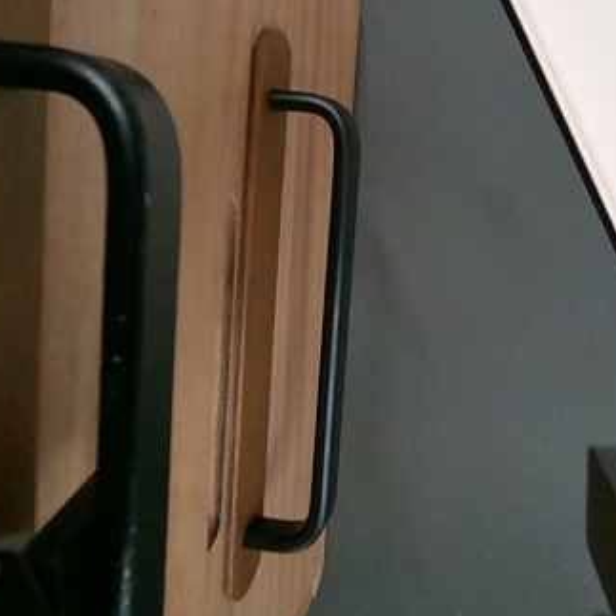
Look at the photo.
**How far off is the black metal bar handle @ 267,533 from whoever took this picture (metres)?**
around 0.269 metres

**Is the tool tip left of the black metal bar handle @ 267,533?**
no

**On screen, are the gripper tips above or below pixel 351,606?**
above

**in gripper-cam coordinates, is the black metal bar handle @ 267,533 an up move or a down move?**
down

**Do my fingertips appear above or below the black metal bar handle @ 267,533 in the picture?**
above

